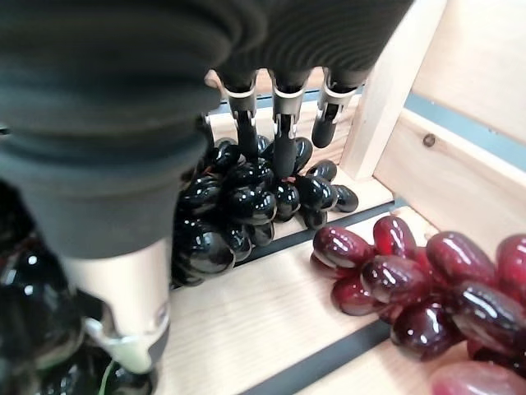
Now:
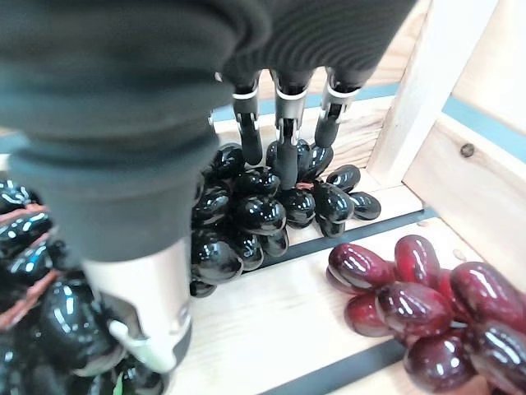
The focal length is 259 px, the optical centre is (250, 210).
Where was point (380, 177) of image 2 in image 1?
[352, 172]
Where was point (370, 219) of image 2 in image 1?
[348, 211]
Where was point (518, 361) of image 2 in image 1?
[495, 315]
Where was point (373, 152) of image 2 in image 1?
[345, 149]
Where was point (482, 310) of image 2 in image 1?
[458, 275]
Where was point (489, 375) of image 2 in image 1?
[472, 334]
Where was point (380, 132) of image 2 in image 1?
[350, 129]
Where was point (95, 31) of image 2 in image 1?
on the gripper
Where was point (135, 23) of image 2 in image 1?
on the gripper
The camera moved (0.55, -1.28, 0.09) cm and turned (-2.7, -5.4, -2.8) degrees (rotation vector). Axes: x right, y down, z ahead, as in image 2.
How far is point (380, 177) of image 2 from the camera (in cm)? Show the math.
In image 1: (352, 172)
Lens distortion: small
With the camera's turn undone = (352, 172) rotated by (2.7, 5.4, 2.8) degrees = (384, 163)
Shift in y = 163 - 177 = -14 px
Pixels from centre = 163 - 210 = -47 px
Depth = (focal length × move down - pixels from centre × move ahead) / shift = (259 × (-1.28) - (-47) × 0.09) / (-14) = (-331.52 - (-4.23)) / (-14) = -327.29 / (-14) = 23.4 cm
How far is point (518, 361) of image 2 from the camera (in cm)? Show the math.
In image 1: (495, 315)
Lens distortion: too large to triangulate
Depth by eye ≈ 8.4 cm
